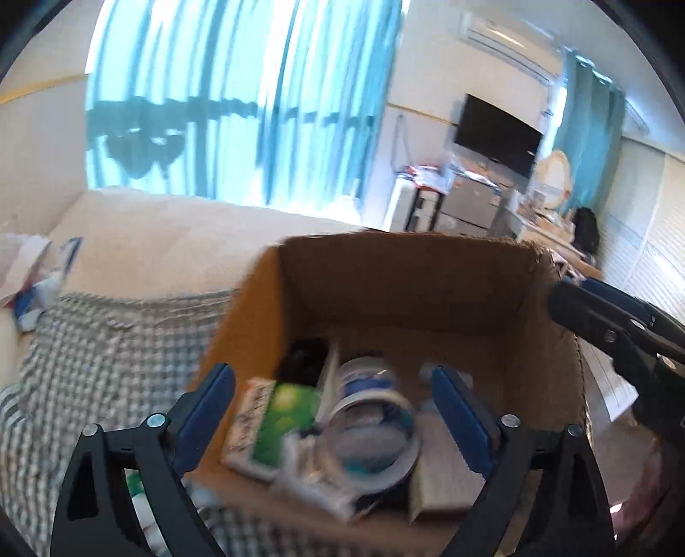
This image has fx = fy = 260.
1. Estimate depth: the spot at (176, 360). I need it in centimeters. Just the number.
31.5
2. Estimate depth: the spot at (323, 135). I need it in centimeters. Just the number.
180.7
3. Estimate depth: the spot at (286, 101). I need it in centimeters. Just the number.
166.0
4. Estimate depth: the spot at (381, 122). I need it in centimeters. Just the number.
161.5
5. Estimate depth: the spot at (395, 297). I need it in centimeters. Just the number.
26.6
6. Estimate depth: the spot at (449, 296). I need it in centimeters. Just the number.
24.5
